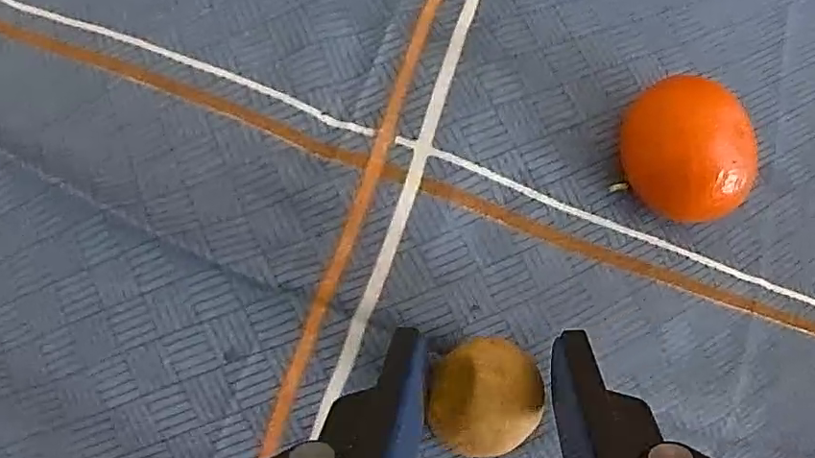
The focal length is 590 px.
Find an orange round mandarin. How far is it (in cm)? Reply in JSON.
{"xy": [689, 140], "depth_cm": 12.7}
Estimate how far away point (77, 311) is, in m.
0.111
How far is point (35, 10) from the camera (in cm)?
12.2
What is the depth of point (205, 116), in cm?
12.9
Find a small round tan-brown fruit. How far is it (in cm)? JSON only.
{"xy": [486, 387], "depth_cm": 11.8}
